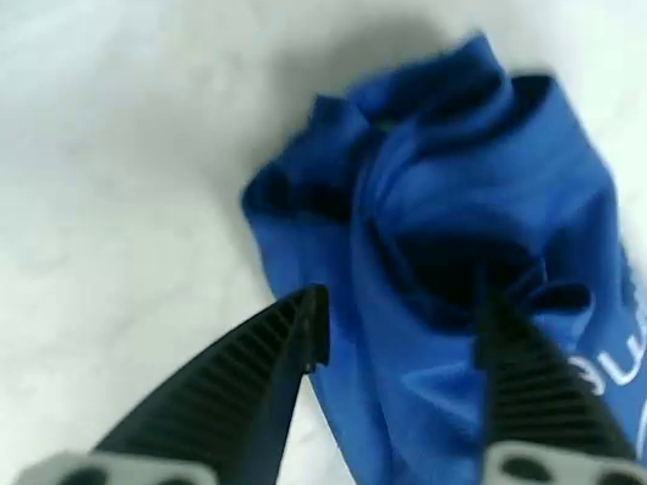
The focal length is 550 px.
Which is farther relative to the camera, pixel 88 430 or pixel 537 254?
pixel 88 430

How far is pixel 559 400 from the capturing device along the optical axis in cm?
9.1

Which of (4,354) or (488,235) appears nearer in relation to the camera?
(488,235)

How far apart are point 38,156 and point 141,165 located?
3.2cm

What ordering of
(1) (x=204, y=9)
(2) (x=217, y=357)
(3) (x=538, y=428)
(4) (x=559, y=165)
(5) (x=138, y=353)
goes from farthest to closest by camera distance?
(5) (x=138, y=353), (1) (x=204, y=9), (4) (x=559, y=165), (2) (x=217, y=357), (3) (x=538, y=428)

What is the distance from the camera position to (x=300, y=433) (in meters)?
0.207

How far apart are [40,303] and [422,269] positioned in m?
0.132

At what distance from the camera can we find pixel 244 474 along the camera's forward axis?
0.272ft

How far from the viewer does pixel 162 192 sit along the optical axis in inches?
7.29

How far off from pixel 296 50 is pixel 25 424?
0.532 feet

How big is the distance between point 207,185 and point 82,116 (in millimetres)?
43

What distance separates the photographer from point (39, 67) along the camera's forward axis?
0.576 feet

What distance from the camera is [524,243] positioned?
0.472 feet

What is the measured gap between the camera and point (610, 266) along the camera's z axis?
145 mm

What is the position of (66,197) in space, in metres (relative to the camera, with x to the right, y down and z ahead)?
(-0.083, -0.015, 0.186)

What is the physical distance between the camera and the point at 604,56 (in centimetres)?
17.1

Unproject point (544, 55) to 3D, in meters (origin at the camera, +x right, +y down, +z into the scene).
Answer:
(0.071, -0.060, 0.171)
